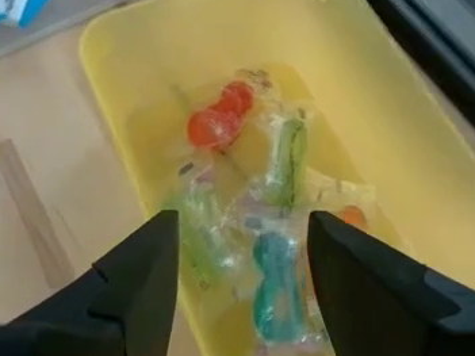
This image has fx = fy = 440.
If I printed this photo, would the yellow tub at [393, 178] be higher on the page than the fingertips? Yes.
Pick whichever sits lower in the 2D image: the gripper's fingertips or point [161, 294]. Point [161, 294].
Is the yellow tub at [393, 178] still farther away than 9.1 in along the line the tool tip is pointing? No.
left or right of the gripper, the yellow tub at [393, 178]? right
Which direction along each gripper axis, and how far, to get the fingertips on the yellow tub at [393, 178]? 3.1 in to the right; 1.2 in down; 4.2 in forward.
